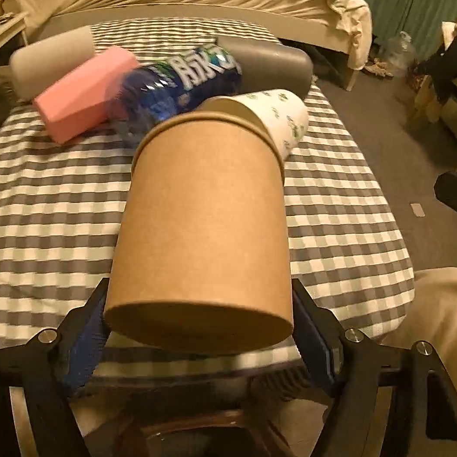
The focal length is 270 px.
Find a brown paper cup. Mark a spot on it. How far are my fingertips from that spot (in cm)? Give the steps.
Where the fingertips would meet: at (199, 283), depth ≈ 13.1 cm
Brown paper cup: at (206, 228), depth ≈ 8.3 cm
Ahead = object depth − fingertip depth = 8.3 − 13.1 = -4.8 cm
Right of the fingertips ≈ 0.2 cm
Down from the fingertips ≈ -3.0 cm
Straight-line distance = √(ahead² + right² + down²) = √((-4.8)² + 0.2² + (-3.0)²) = 5.7 cm
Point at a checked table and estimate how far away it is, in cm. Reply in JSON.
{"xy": [36, 228], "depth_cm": 17.2}
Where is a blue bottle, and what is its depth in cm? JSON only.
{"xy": [184, 84], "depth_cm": 18.2}
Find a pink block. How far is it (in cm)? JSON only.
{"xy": [83, 95], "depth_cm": 19.4}
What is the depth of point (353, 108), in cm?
125.3
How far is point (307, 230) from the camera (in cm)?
19.1
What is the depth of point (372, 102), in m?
1.352
